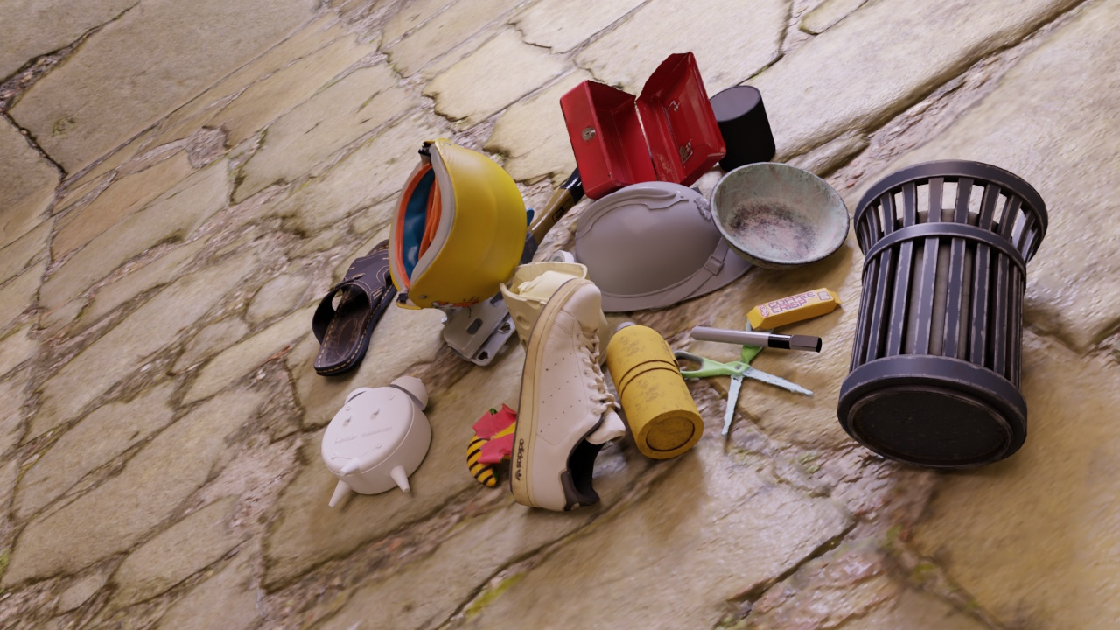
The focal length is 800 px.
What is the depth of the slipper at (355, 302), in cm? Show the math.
Edges: (387, 239), (319, 375)
Actual span parallel to the image plane: about 22.6 cm
Span in the image = sqrt((387 - 319)^2 + (375 - 239)^2) = 152 px
Distance = focal length * actual span / span in the image = 800 * 22.6 / 152 = 118.9 cm
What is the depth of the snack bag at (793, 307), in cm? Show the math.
Edges: (748, 322), (838, 296)
Actual span parallel to the image plane: about 9.9 cm
Span in the image = sqrt((838 - 748)^2 + (322 - 296)^2) = 94 px
Distance = focal length * actual span / span in the image = 800 * 9.9 / 94 = 84.3 cm
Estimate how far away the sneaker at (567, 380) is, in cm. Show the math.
Edges: (587, 280), (559, 510)
Actual span parallel to the image plane: about 23.6 cm
Span in the image = sqrt((587 - 559)^2 + (510 - 280)^2) = 232 px
Distance = focal length * actual span / span in the image = 800 * 23.6 / 232 = 81.4 cm
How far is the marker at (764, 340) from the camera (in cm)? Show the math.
Edges: (690, 333), (822, 344)
Actual span parallel to the image plane: about 14.0 cm
Span in the image = sqrt((822 - 690)^2 + (344 - 333)^2) = 132 px
Distance = focal length * actual span / span in the image = 800 * 14.0 / 132 = 84.8 cm
